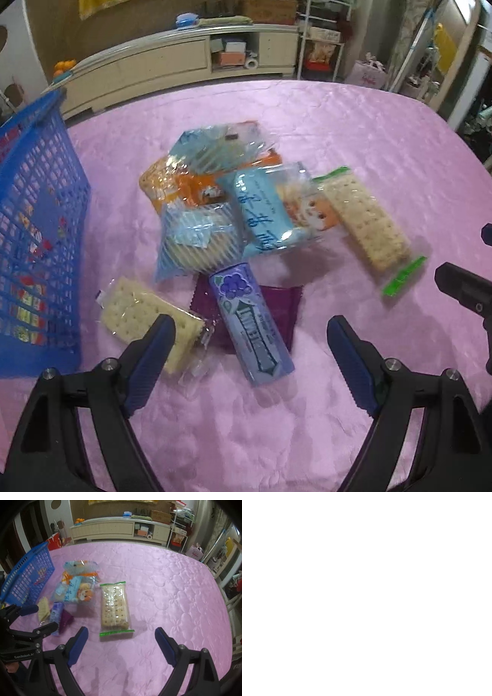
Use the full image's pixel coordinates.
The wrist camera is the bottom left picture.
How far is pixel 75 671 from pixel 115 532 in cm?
163.8

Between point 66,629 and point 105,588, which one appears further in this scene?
point 105,588

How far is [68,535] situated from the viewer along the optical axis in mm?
1406

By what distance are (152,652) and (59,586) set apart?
0.936 feet

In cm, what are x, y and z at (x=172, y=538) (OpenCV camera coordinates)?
(82.6, -104.4, 106.6)

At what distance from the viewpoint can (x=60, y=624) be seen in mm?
171

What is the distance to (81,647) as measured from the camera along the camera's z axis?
0.085 m

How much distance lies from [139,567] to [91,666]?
0.300m

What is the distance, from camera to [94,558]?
311 millimetres

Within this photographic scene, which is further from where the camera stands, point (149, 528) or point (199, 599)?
point (149, 528)

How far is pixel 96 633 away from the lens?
17.8 cm

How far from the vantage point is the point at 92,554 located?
328 mm

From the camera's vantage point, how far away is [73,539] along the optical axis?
49.44 inches

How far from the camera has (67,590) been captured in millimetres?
207

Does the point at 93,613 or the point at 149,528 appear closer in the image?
the point at 93,613

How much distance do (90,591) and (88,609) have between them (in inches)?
1.70

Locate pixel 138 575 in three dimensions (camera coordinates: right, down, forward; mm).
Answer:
(50, -79, 262)
